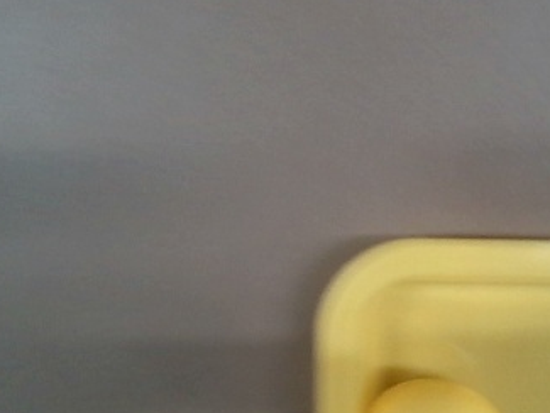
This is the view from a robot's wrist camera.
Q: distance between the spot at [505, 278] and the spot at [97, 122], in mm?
Just about 167 millimeters.
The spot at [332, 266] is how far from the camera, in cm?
It's about 25.7 centimeters away.
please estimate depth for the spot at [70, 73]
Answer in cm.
That's 26.5 centimeters.
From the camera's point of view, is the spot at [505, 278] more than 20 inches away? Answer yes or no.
No.
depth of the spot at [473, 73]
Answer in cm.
23.9 centimeters from the camera.
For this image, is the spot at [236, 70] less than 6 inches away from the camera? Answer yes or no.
No.
